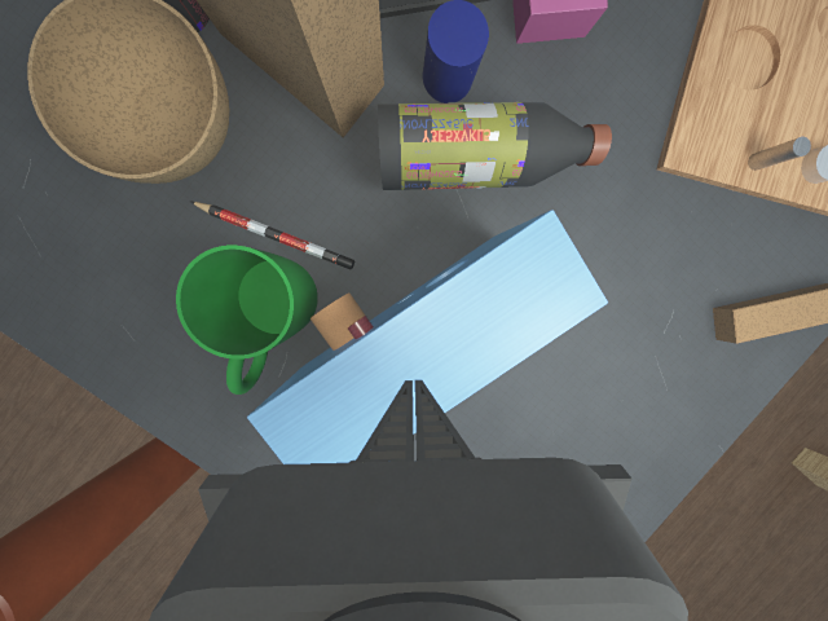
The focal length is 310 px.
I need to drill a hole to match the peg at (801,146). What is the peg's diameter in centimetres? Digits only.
1.5
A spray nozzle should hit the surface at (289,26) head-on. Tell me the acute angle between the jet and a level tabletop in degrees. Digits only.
0
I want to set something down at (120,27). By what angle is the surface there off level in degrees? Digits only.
67
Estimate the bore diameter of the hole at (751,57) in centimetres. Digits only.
5.4
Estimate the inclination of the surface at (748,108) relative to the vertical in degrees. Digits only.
90
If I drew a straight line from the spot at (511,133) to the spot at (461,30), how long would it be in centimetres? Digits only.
8.3
